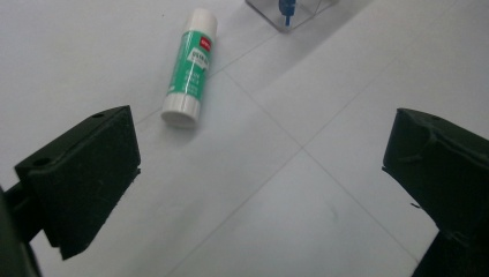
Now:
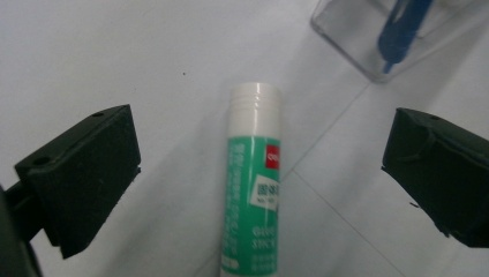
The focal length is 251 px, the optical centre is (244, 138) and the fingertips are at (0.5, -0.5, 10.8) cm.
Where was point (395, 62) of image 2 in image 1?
[289, 16]
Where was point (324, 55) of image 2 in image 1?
[251, 16]
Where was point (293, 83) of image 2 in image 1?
[229, 27]
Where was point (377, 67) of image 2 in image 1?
[283, 23]
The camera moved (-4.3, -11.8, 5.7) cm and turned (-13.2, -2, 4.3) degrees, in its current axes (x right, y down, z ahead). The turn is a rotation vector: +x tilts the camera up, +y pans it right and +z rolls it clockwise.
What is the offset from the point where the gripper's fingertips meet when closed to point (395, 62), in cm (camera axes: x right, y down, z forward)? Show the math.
Match in image 1: (289, 16)
Lens distortion: small
Without the rotation = (289, 16) rotated by (13.2, 2, -4.3) degrees = (293, -72)
Shift in y = -72 − 62 = -134 px
Pixels from centre = -72 − 138 = -210 px
Depth = (focal length × move down − pixels from centre × move ahead) / shift = (251 × (-11.8) − (-210) × 5.7) / (-134) = (-2961.8 − (-1197)) / (-134) = -1764.8 / (-134) = 13.2 cm
Right of the camera = (x − centre x) × depth / focal length = (395 − 244) × 13.2 / 251 = 7.9 cm
Down from the camera = (y − centre y) × depth / focal length = (62 − 138) × 13.2 / 251 = -4.0 cm
Offset = (right, down, depth) − fingertips = (7.9, -4.0, 13.2) − (0.5, -0.5, 10.8) = (7.4, -3.5, 2.4) cm
Is that point where the fingertips would close? no
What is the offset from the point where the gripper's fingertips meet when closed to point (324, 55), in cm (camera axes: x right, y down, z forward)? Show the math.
Match in image 1: (251, 16)
Lens distortion: small
Without the rotation = (251, 16) rotated by (13.2, 2, -4.3) degrees = (249, -67)
Shift in y = -67 − 55 = -122 px
Pixels from centre = -67 − 138 = -205 px
Depth = (focal length × move down − pixels from centre × move ahead) / shift = (251 × (-11.8) − (-205) × 5.7) / (-122) = (-2961.8 − (-1168.5)) / (-122) = -1793.3 / (-122) = 14.7 cm
Right of the camera = (x − centre x) × depth / focal length = (324 − 244) × 14.7 / 251 = 4.7 cm
Down from the camera = (y − centre y) × depth / focal length = (55 − 138) × 14.7 / 251 = -4.9 cm
Offset = (right, down, depth) − fingertips = (4.7, -4.9, 14.7) − (0.5, -0.5, 10.8) = (4.2, -4.4, 3.9) cm
Is that point where the fingertips would close? no
